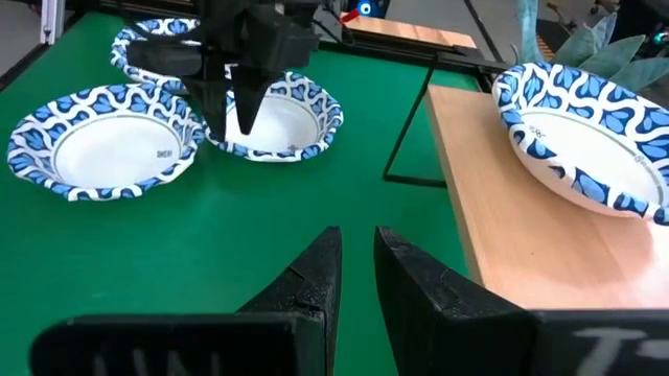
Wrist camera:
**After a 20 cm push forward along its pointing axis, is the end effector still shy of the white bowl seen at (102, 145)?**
yes

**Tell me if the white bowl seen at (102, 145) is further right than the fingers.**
no

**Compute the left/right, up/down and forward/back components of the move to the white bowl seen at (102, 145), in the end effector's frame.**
30.1 cm left, then 4.3 cm down, then 31.9 cm forward

